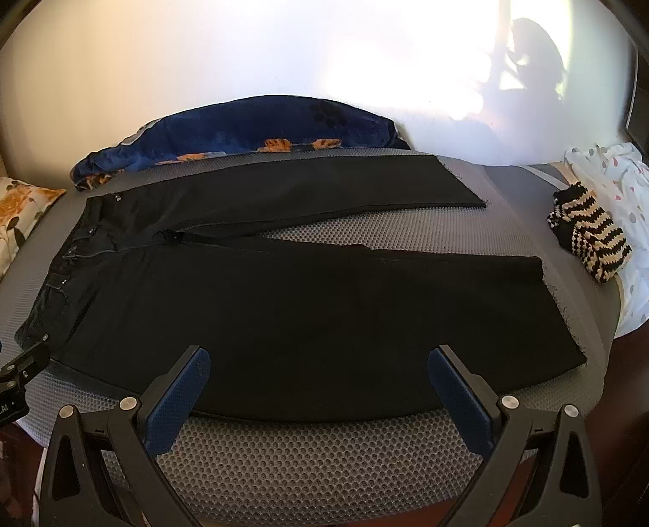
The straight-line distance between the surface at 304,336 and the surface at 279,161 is 14 inches.
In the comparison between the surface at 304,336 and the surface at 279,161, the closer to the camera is the surface at 304,336.
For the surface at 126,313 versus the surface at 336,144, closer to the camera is the surface at 126,313.
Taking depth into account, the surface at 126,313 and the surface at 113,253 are 5 inches apart.
